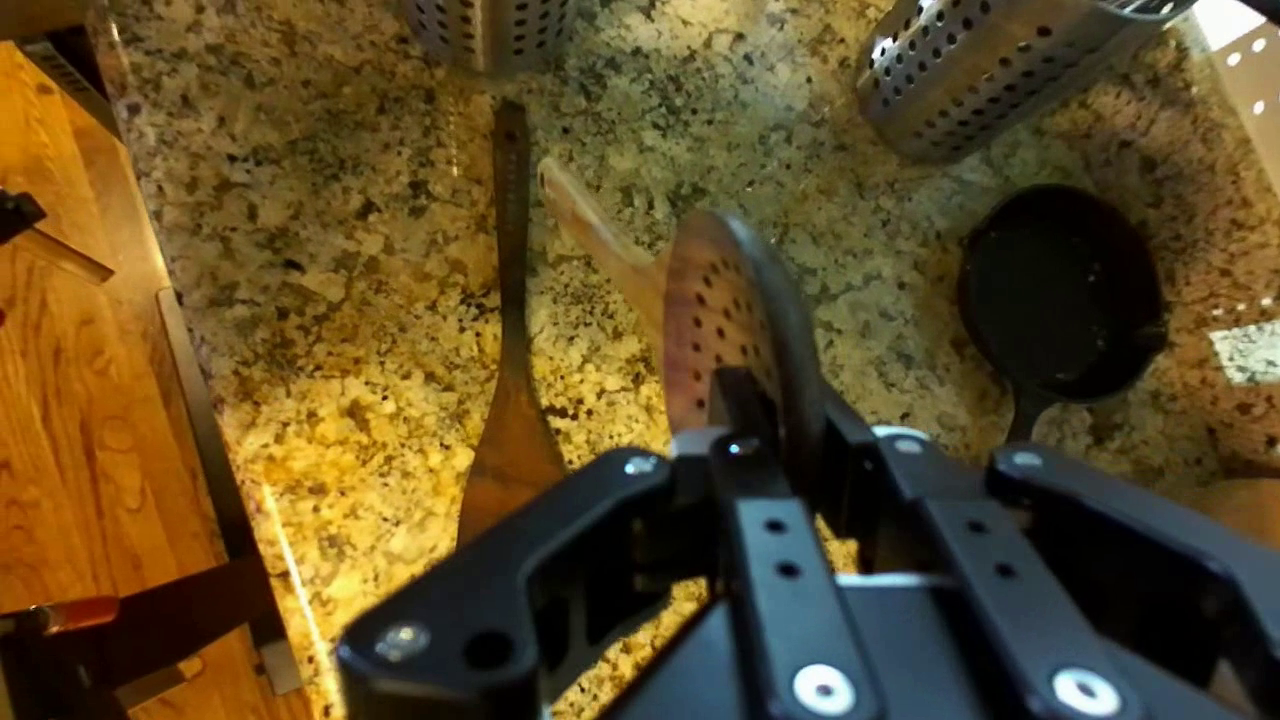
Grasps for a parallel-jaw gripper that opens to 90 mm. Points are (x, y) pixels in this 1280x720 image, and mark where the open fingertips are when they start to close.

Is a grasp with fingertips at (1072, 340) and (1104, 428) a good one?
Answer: Yes

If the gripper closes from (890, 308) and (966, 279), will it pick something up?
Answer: No

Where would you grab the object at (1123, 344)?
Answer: [[1075, 338], [1104, 425]]

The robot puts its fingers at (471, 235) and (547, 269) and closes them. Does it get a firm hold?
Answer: Yes

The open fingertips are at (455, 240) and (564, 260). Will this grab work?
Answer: Yes

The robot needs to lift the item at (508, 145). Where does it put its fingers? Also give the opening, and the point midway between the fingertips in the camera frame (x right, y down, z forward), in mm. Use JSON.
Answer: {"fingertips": [[479, 245], [542, 248]], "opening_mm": 39, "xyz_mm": [-84, -72, 461]}

